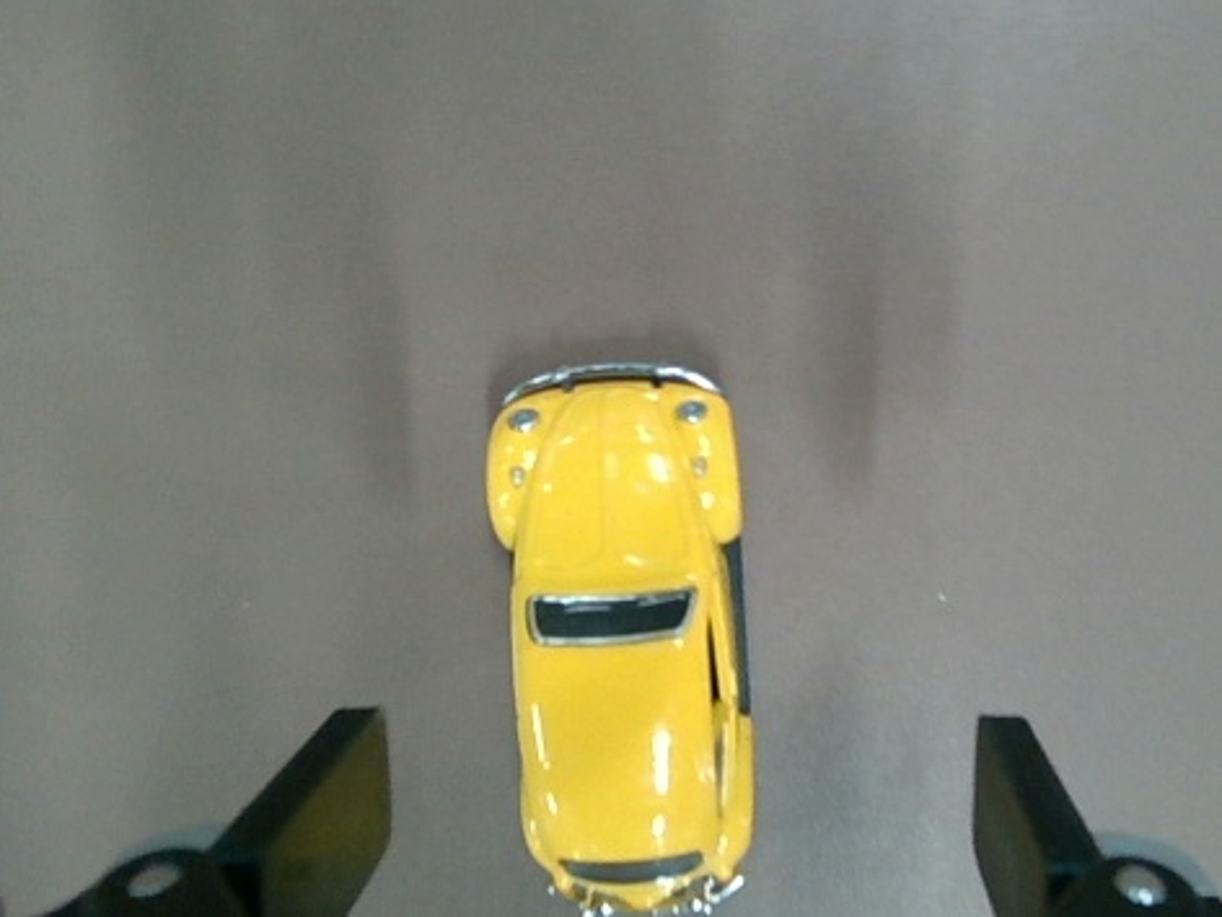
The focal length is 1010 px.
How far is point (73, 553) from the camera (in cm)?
19.3
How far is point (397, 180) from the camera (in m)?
0.19
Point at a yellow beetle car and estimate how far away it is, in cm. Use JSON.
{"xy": [609, 457], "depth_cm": 16.7}
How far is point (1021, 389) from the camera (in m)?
0.20
